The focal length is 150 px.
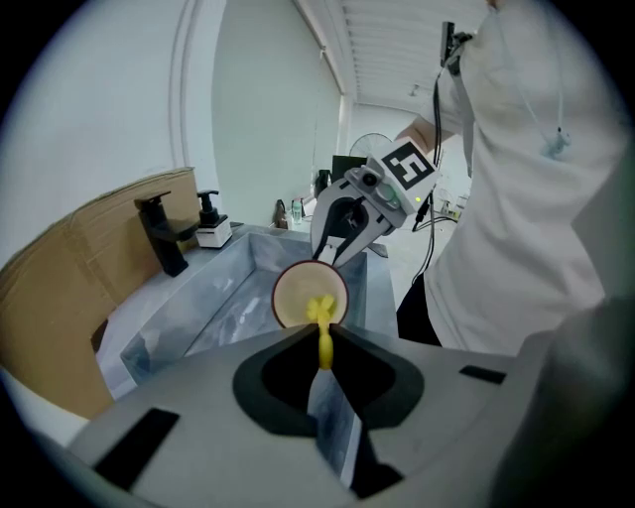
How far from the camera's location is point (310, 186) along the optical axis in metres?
1.964

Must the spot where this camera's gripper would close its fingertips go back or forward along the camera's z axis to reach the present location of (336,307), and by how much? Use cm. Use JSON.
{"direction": "forward", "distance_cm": 3.5}

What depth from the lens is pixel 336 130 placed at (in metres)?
2.663

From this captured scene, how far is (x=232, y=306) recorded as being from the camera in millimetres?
356

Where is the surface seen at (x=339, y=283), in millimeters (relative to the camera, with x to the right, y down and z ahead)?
(21, 31, 147)

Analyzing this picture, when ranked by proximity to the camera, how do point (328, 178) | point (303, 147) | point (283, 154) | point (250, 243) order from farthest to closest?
point (328, 178), point (303, 147), point (283, 154), point (250, 243)

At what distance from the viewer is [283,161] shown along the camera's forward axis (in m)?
1.170

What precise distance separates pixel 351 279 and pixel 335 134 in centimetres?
337.2

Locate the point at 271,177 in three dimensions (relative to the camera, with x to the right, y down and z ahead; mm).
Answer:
(-373, -588, 1074)

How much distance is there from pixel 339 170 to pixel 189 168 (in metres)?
1.327

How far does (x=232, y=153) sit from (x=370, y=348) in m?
0.963

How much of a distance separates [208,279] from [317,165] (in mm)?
2262

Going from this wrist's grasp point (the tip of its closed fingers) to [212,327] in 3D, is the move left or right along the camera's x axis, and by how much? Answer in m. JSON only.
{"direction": "left", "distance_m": 0.265}

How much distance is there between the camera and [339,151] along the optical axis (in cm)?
306.4

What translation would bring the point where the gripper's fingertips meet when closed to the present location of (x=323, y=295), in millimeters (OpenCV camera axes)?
(-3, -10, 38)

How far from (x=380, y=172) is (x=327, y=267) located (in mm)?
132

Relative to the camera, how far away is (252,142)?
76.6cm

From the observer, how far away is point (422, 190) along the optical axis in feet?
0.500

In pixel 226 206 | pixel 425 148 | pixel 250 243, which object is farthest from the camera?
pixel 226 206

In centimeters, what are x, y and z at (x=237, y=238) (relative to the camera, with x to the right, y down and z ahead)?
(-22.6, -3.7, 38.6)

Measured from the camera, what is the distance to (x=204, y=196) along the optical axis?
284 mm

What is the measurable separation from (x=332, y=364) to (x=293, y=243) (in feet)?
1.113

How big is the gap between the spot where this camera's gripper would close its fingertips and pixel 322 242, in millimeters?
97

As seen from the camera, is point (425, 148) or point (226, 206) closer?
point (425, 148)

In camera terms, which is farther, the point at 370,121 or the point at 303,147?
the point at 370,121

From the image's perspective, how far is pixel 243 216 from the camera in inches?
35.03

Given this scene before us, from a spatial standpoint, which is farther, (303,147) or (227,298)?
(303,147)
